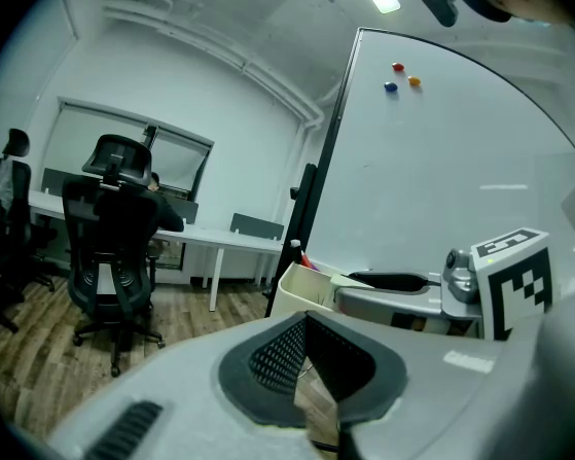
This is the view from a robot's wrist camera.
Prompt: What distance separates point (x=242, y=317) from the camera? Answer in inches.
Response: Roughly 59.4 inches.

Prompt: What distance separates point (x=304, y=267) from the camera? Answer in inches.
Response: Roughly 8.6 inches.

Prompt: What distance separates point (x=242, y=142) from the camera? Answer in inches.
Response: Roughly 75.4 inches.

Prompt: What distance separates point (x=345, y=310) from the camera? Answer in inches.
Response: Roughly 5.3 inches.

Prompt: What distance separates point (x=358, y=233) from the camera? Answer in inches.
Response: Roughly 9.5 inches.

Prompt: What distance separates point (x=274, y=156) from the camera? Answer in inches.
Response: Roughly 87.9 inches.

